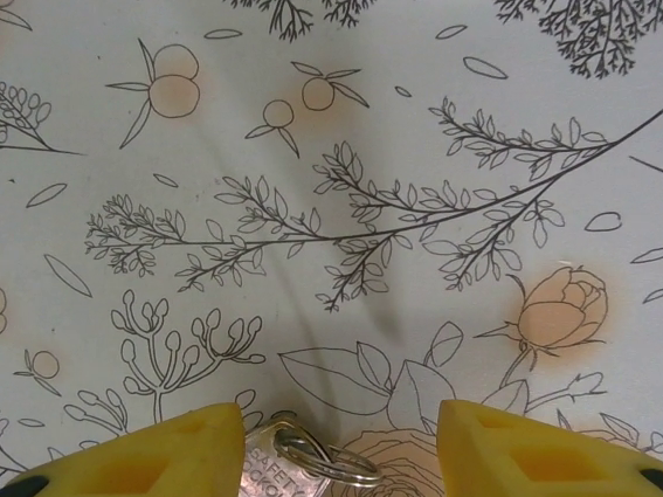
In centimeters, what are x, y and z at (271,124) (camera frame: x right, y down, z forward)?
(-1.2, -2.6, 9.5)

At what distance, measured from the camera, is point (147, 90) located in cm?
9.6

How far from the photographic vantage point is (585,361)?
9.5 centimetres

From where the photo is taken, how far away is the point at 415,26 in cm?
8.9

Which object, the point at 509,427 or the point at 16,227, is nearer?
the point at 509,427

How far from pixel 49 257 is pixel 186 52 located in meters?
0.056

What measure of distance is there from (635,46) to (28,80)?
0.409 ft

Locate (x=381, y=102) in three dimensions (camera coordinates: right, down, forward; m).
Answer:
(0.010, -0.029, 0.092)

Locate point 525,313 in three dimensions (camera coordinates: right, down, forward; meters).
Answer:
(0.041, 0.014, 0.095)

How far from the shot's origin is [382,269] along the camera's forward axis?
9.7 centimetres

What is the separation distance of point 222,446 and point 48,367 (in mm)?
57

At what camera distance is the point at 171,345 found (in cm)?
10.4

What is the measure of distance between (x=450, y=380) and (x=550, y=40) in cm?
7.2

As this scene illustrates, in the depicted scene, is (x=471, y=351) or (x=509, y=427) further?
(x=471, y=351)

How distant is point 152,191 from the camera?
0.099 m

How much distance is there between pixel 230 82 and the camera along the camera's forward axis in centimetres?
9.4

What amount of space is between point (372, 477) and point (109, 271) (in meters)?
0.076

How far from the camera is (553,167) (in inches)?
3.55

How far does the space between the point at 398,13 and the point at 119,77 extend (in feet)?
0.195

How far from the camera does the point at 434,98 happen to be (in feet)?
0.298
